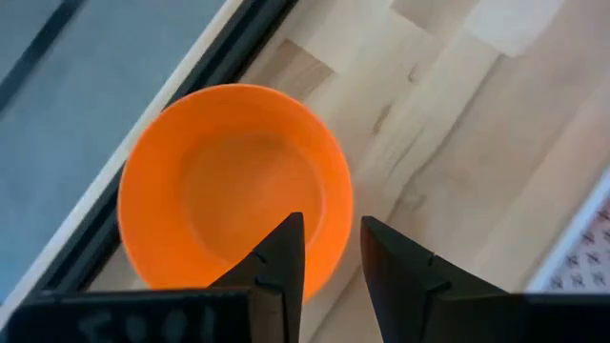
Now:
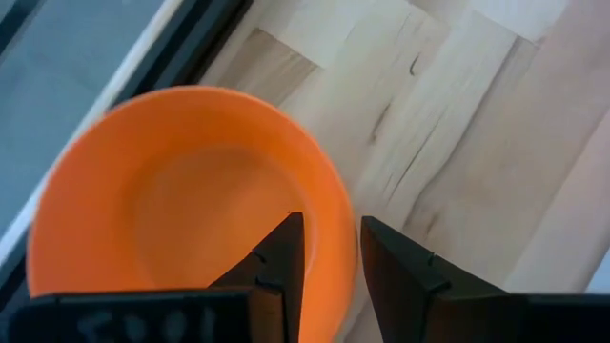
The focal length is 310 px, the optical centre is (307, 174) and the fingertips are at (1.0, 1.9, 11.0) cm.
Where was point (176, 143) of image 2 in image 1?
[221, 128]
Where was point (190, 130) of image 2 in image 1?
[232, 117]
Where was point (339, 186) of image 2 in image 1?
[346, 168]
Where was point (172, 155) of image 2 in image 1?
[217, 137]
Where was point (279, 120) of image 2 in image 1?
[302, 113]
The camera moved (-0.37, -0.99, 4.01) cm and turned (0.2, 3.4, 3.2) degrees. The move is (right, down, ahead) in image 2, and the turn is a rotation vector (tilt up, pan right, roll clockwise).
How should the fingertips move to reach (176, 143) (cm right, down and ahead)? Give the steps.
Match in image 1: (221, 128)
Lens distortion: small
Corrected for the turn = (221, 128) rotated by (-0.2, -3.4, -3.2) degrees = (198, 134)
Parallax in x = 198 - 176 = 22 px
Pixels from centre = 198 - 307 = -109 px
Depth = (focal length * move right - pixels from centre * move ahead) / parallax = (310 * (-0.37) - (-109) * 4.01) / 22 = (-114.7 - (-437.09)) / 22 = 322.39 / 22 = 14.7 cm
Right of the camera = (x - centre x) * depth / focal length = (176 - 307) * 14.7 / 310 = -6.2 cm
Down from the camera = (y - centre y) * depth / focal length = (143 - 174) * 14.7 / 310 = -1.5 cm
Offset = (right, down, depth) - fingertips = (-6.2, -1.5, 14.7) - (1.0, 1.9, 11.0) = (-7.2, -3.4, 3.7) cm
Would closing now pinch that exact spot? no
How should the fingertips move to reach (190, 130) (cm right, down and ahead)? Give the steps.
Match in image 1: (232, 117)
Lens distortion: small
Corrected for the turn = (232, 117) rotated by (-0.2, -3.4, -3.2) degrees = (209, 122)
Parallax in x = 209 - 190 = 19 px
Pixels from centre = 209 - 307 = -98 px
Depth = (focal length * move right - pixels from centre * move ahead) / parallax = (310 * (-0.37) - (-98) * 4.01) / 19 = (-114.7 - (-392.98)) / 19 = 278.28 / 19 = 14.6 cm
Right of the camera = (x - centre x) * depth / focal length = (190 - 307) * 14.6 / 310 = -5.5 cm
Down from the camera = (y - centre y) * depth / focal length = (130 - 174) * 14.6 / 310 = -2.1 cm
Offset = (right, down, depth) - fingertips = (-5.5, -2.1, 14.6) - (1.0, 1.9, 11.0) = (-6.5, -4.0, 3.6) cm
Would closing now pinch that exact spot? no
